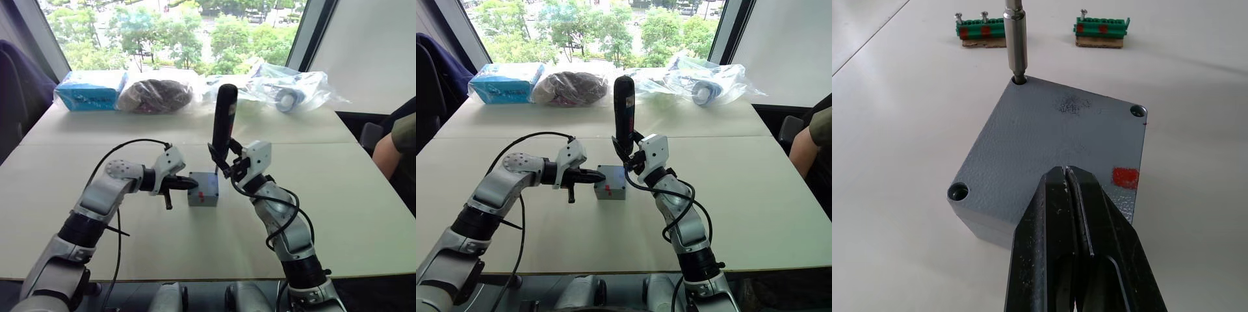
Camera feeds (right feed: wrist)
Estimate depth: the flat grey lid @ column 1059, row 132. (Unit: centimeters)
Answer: Approximately 12.0 cm.
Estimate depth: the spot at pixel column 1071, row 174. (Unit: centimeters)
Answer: Approximately 9.3 cm.
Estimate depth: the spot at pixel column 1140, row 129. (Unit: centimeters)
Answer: Approximately 12.1 cm.
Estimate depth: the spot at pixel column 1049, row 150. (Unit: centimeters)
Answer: Approximately 11.5 cm.
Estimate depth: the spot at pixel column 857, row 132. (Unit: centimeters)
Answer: Approximately 18.1 cm.
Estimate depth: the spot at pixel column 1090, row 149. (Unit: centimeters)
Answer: Approximately 11.6 cm.
